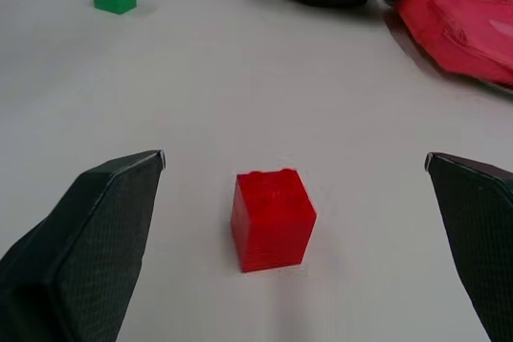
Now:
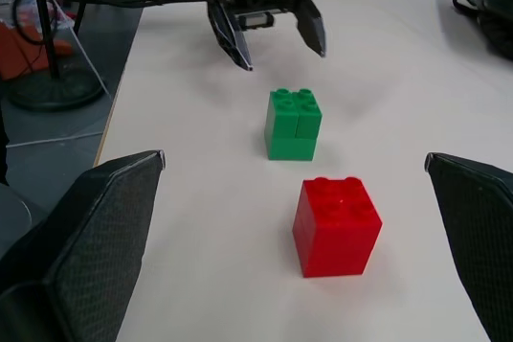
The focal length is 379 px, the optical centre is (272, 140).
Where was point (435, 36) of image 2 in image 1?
out of view
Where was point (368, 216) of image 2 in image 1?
moved
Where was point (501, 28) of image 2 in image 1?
out of view
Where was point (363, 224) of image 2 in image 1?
moved
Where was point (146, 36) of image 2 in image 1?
out of view
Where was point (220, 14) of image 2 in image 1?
out of view
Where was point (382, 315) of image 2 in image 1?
out of view
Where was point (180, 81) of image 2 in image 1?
out of view
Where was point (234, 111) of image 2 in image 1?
out of view
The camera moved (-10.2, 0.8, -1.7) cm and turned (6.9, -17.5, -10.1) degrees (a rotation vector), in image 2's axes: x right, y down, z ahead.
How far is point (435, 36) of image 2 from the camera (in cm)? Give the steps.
Match in image 1: out of view, so can't triangulate
Depth ~ 54.5 cm
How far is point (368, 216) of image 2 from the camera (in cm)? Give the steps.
Match in image 1: it moved, so can't triangulate
Depth ~ 17.4 cm
